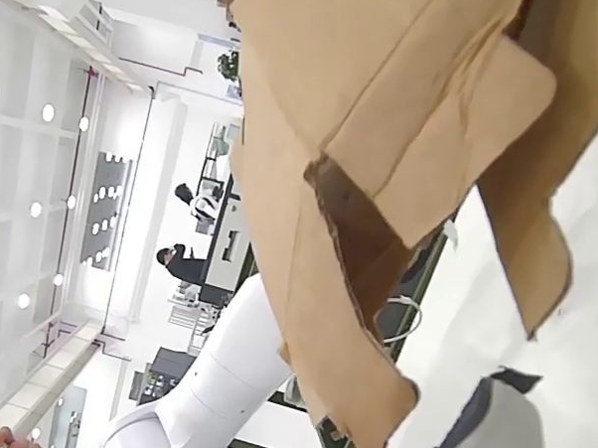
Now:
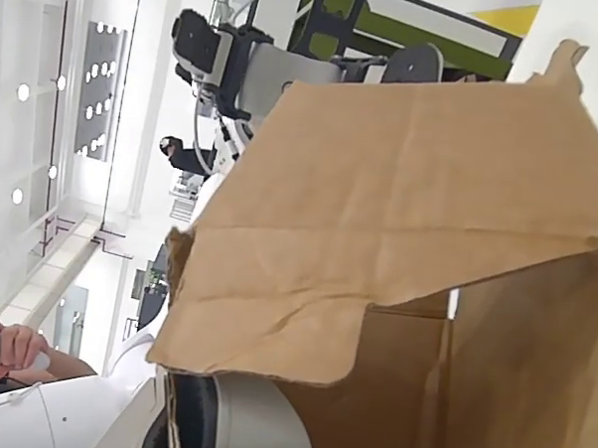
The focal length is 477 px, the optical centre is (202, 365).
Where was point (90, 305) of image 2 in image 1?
[88, 405]
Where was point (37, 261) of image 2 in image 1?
[38, 362]
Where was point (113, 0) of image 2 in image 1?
[121, 135]
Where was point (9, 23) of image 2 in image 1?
[27, 150]
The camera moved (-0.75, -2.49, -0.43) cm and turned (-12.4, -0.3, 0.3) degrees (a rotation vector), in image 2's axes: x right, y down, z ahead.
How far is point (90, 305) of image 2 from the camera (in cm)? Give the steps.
Match in image 1: (88, 405)
Lens distortion: small
Corrected for the turn = (88, 405) rotated by (12.4, 0.3, -0.3) degrees = (90, 302)
Parallax in y = 302 - 305 = -3 px, too small to triangulate
Depth ≈ 610.8 cm
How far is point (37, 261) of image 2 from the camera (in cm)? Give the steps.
Match in image 1: (38, 362)
Lens distortion: small
Corrected for the turn = (38, 362) rotated by (12.4, 0.3, -0.3) degrees = (36, 258)
Parallax in y = 258 - 261 = -3 px, too small to triangulate
Depth ≈ 615.5 cm
